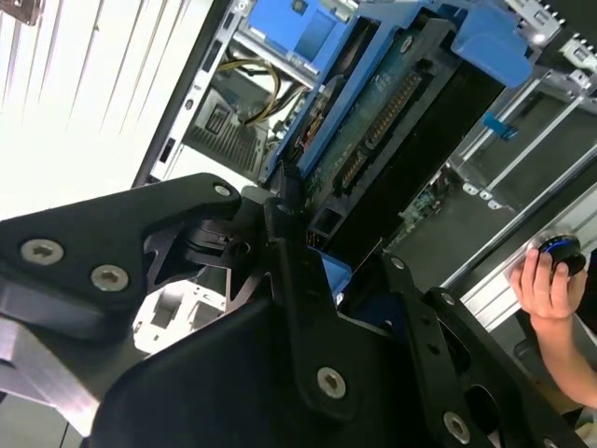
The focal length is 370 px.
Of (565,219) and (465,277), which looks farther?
(565,219)

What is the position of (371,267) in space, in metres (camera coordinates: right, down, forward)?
(0.025, 0.015, 0.124)

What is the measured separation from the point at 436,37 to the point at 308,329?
3.10 inches

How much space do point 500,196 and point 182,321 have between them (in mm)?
551

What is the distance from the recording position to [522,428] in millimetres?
82

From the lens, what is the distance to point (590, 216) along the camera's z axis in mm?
557

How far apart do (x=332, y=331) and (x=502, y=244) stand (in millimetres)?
363

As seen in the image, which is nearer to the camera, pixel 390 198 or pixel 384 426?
pixel 384 426

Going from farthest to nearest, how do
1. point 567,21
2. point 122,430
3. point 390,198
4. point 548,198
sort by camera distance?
point 548,198 > point 567,21 > point 390,198 > point 122,430

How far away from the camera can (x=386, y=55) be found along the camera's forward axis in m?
0.12

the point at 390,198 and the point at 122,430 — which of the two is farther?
the point at 390,198

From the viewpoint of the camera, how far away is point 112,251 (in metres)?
0.07

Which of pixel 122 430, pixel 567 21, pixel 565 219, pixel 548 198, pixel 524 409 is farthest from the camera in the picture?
pixel 565 219

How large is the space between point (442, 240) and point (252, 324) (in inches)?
17.17

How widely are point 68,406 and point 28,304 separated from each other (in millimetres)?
19

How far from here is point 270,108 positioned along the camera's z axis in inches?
17.68

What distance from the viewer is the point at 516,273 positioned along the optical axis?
1.960 ft

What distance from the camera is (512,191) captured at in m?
0.39

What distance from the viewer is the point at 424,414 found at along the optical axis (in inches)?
2.65

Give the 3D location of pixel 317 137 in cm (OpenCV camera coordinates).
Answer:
(0.8, -3.4, 14.8)

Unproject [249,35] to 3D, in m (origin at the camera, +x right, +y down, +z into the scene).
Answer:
(-0.036, -0.144, 0.284)

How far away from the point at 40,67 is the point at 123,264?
0.52 metres

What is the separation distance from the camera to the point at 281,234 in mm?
101
